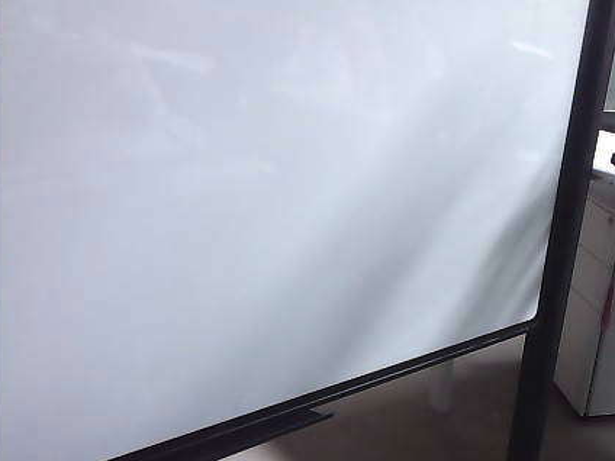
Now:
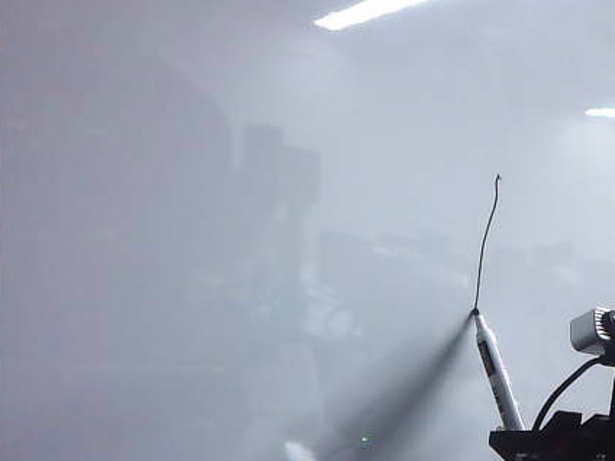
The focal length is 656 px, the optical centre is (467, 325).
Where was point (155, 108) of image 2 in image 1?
out of view
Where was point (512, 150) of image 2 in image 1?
out of view
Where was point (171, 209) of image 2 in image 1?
out of view
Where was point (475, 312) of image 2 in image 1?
out of view
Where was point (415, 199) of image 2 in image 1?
out of view
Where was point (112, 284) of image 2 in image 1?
out of view
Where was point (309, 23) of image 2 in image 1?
out of view
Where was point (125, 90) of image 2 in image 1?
out of view
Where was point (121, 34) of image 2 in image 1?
out of view
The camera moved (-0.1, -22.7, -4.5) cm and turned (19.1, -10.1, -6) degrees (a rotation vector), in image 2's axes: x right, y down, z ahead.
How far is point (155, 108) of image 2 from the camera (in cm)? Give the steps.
In image 1: out of view, so can't triangulate
Depth ~ 33.5 cm
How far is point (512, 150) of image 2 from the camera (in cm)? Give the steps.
In image 1: out of view, so can't triangulate
Depth ~ 47.6 cm
